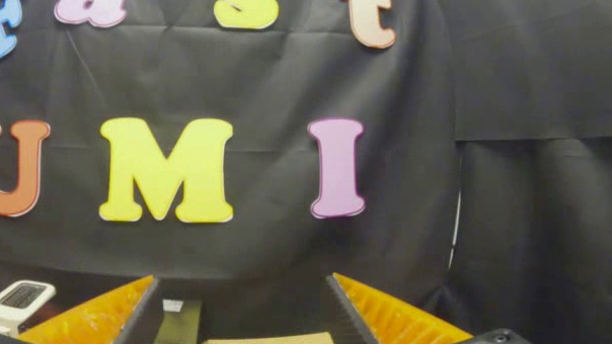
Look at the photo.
Q: In this picture, how far from the camera is the point at x=473, y=195? Measure in m. Just the number.
A: 0.912
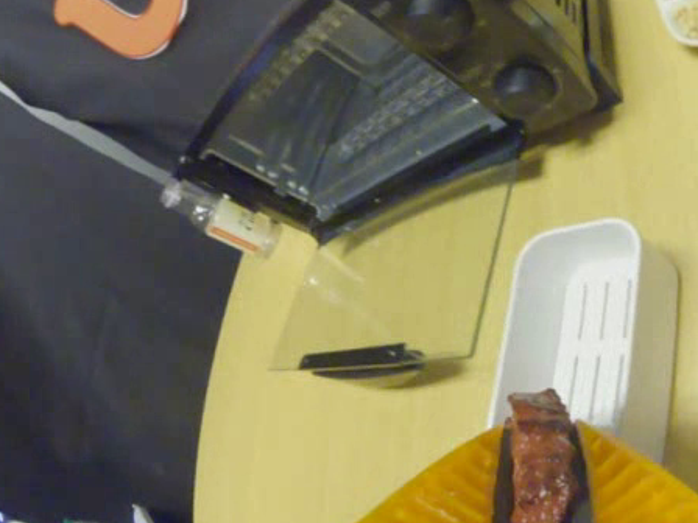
Q: In this picture, how far from the camera is the white tray at x=588, y=319? Measure in m. Just the number.
A: 0.231
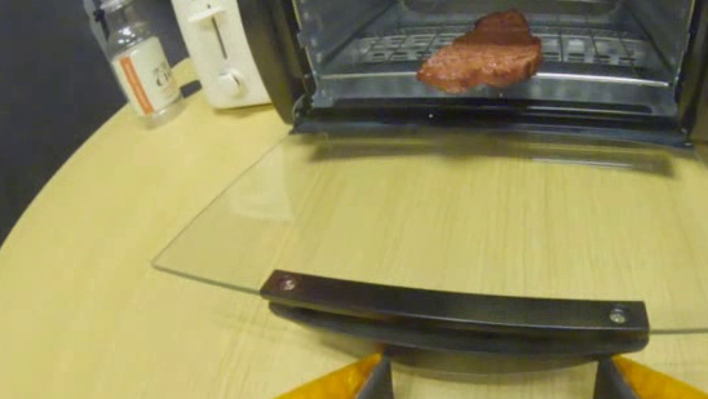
Q: In this picture, how far from the camera is the white toaster at x=218, y=39? Measure in m. Just the number.
A: 0.342
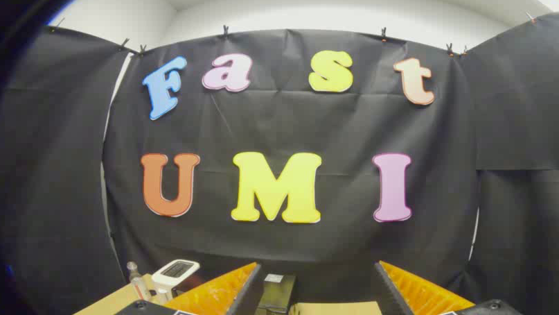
Q: In this picture, how far from the camera is the point at x=282, y=237? Measure in m. Just the number.
A: 0.801
